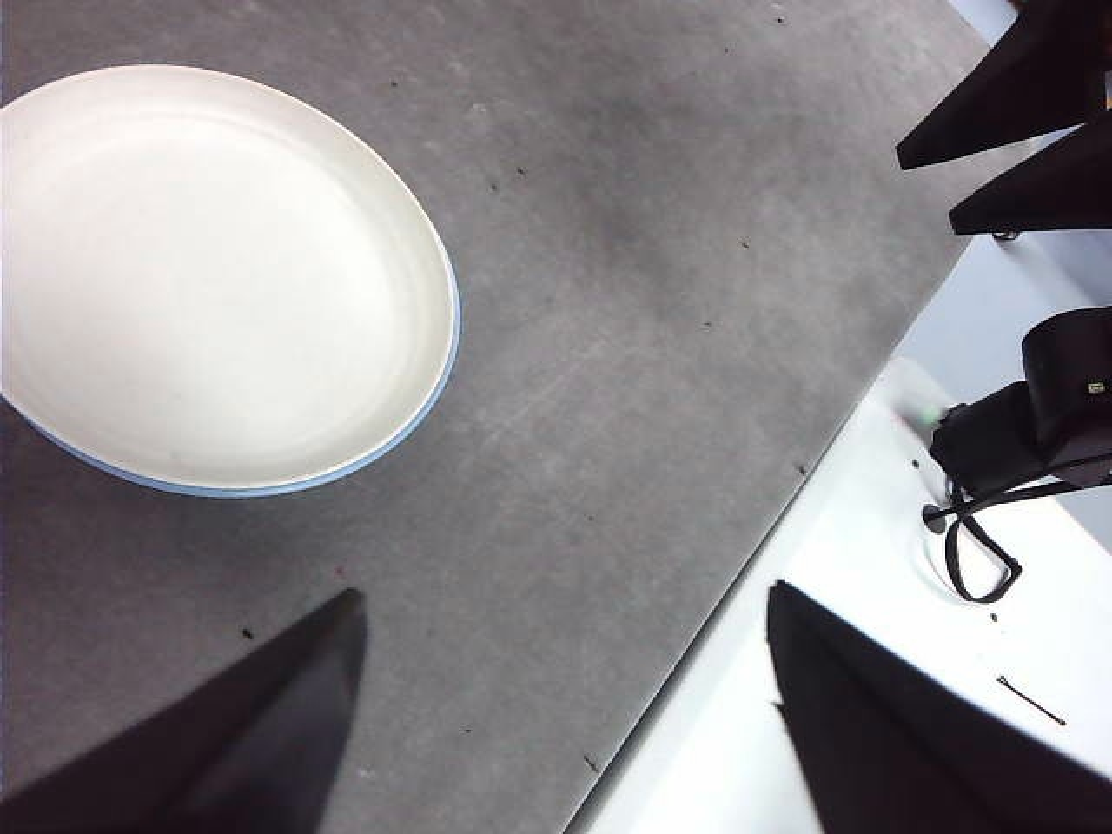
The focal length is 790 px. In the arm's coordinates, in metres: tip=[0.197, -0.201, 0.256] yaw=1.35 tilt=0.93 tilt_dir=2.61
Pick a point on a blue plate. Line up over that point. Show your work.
Blue plate: at (263, 489)
Where the gripper would land: (353, 764)
Error right in the image ≈ -0.053 m
Error up in the image ≈ 0.093 m
Image right, in the arm's axes = (cos(yaw), sin(yaw)) = (cos(1.35), sin(1.35)) = (0.219, 0.976)
Image up, in the arm's axes = (-sin(yaw), cos(yaw)) = (-0.976, 0.219)
Move = error right × image right + error up × image up = -0.053 × (0.219, 0.976) + 0.093 × (-0.976, 0.219) = (-0.102, -0.031) m
Goal = tip + move = (0.197, -0.201) + (-0.102, -0.031) = (0.095, -0.232) m
Length of the move = √((-0.102)² + (-0.031)²) = 0.107 m
Already lined up (within 0.02 m)? 0.107 ≥ 0.02, so no
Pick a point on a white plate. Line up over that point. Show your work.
White plate: at (200, 280)
Where the gripper would land: (353, 764)
Error right in the image ≈ -0.094 m
Error up in the image ≈ 0.190 m
Image right, in the arm's axes = (cos(yaw), sin(yaw)) = (cos(1.35), sin(1.35)) = (0.219, 0.976)
Image up, in the arm's axes = (-sin(yaw), cos(yaw)) = (-0.976, 0.219)
Move = error right × image right + error up × image up = -0.094 × (0.219, 0.976) + 0.190 × (-0.976, 0.219) = (-0.206, -0.050) m
Goal = tip + move = (0.197, -0.201) + (-0.206, -0.050) = (-0.009, -0.251) m
Length of the move = √((-0.206)² + (-0.050)²) = 0.212 m
Already lined up (within 0.02 m)? 0.212 ≥ 0.02, so no
